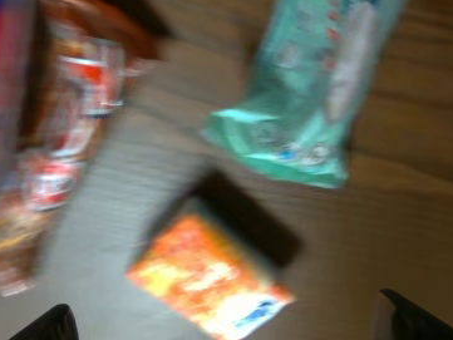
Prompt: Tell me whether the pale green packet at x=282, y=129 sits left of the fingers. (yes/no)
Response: No.

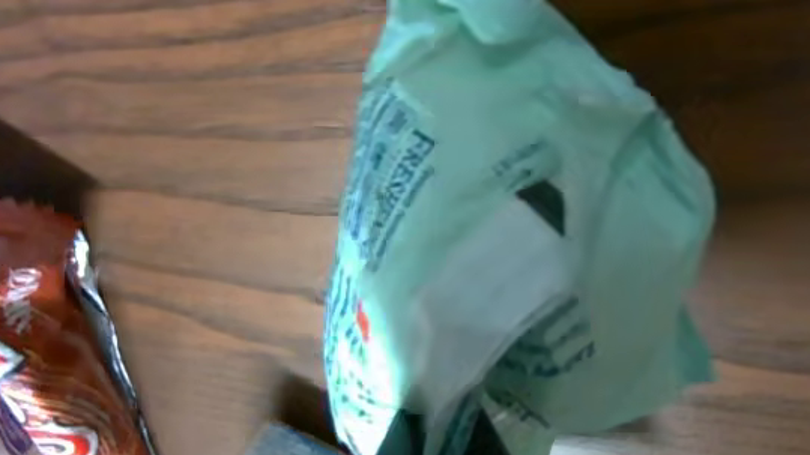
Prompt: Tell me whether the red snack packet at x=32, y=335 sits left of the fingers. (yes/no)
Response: Yes.

